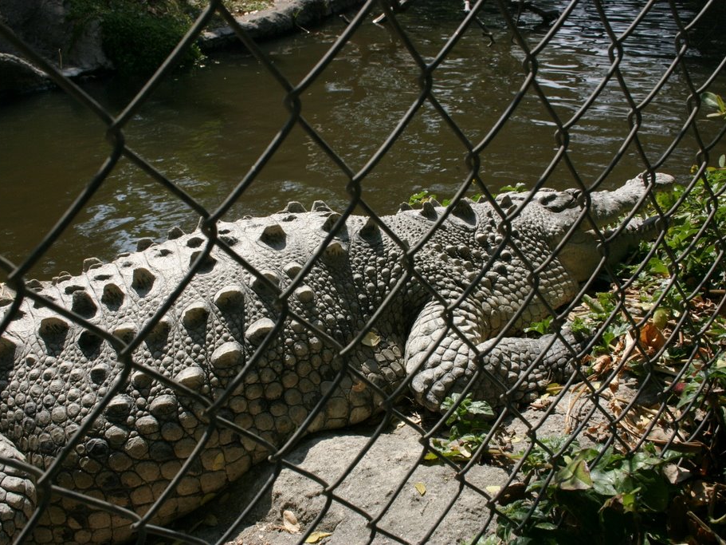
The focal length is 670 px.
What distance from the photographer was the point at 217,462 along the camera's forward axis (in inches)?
121

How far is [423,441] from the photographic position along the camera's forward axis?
169 centimetres

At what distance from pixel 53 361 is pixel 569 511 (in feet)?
7.40

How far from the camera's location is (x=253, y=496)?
304cm

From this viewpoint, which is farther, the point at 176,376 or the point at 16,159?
the point at 16,159

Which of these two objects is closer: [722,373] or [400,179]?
[722,373]

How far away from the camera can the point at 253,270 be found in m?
1.10

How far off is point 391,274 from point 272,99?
7.22 meters

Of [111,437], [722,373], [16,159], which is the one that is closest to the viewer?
[722,373]

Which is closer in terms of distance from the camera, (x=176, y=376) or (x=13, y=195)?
(x=176, y=376)

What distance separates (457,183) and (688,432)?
461 cm

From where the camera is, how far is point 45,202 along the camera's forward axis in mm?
7193

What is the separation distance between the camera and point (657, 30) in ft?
42.6

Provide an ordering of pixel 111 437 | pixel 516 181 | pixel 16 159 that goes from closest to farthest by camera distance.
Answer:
pixel 111 437 < pixel 516 181 < pixel 16 159

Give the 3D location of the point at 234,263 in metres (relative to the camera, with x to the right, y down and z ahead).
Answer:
(-0.65, -0.04, 3.39)

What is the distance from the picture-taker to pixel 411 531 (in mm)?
2447

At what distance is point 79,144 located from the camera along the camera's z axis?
888 cm

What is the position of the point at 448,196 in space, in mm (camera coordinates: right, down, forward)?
(824, -732, 6518)

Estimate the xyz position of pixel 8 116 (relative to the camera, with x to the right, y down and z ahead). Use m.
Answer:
(-5.48, -2.41, 10.36)

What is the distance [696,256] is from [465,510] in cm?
178

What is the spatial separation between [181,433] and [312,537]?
81 cm

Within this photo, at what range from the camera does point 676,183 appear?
6.03 meters

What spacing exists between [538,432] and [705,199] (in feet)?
6.63
